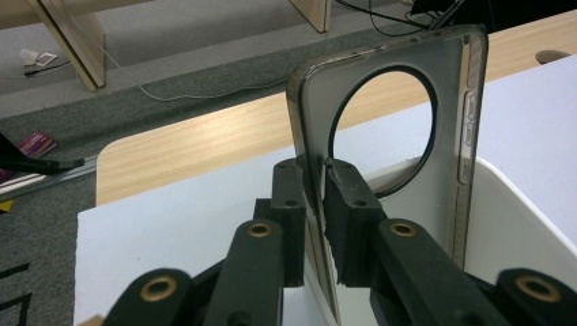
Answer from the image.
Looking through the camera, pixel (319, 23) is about one hundred sixty-three centimetres away.
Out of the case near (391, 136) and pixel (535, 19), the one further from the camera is pixel (535, 19).
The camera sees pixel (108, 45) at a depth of one hundred seventy-two centimetres.
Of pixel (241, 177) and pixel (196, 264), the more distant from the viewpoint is pixel (241, 177).
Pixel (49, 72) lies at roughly one hundred fifty-seven centimetres from the camera.
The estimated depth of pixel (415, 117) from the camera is twenty-nine centimetres.
